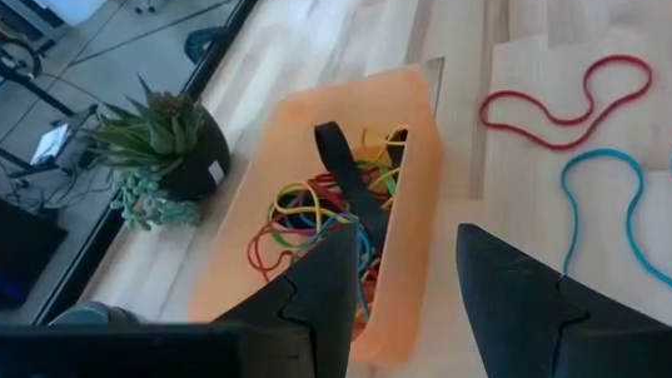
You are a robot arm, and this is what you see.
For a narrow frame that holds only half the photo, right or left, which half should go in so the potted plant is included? Left.
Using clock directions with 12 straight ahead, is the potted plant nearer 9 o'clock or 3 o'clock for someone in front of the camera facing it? 3 o'clock.
